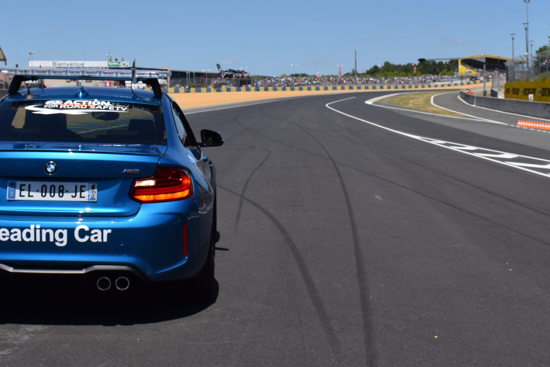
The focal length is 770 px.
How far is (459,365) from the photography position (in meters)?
4.05

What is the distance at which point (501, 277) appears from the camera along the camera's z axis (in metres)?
5.94

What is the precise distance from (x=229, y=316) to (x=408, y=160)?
35.9 feet

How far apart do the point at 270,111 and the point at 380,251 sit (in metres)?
36.1

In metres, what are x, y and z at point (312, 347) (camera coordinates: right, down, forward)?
(0.21, 0.90, 4.29)

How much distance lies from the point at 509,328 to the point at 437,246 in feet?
7.89

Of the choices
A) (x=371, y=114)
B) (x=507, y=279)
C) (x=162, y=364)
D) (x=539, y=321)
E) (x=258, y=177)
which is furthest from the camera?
(x=371, y=114)

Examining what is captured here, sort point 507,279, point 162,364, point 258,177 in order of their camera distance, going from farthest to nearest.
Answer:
1. point 258,177
2. point 507,279
3. point 162,364

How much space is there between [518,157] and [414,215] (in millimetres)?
8241

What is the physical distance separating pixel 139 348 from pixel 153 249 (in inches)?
21.8

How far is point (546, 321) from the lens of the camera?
485cm

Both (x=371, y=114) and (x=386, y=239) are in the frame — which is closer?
(x=386, y=239)

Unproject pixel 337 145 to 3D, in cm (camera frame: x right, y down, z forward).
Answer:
(158, -97, 1928)

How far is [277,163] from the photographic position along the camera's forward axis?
14.6 m

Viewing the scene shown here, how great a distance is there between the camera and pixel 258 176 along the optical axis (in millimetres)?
12482

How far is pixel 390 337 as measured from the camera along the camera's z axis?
4473mm

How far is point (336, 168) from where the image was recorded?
13769 millimetres

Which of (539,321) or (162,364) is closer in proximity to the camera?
(162,364)

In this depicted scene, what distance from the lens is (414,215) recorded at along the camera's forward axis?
28.6 ft

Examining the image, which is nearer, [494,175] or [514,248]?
[514,248]

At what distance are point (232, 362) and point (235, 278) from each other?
1.76 metres

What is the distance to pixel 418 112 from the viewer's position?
137 feet

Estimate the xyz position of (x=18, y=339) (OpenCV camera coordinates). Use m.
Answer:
(-1.44, 0.87, 4.39)
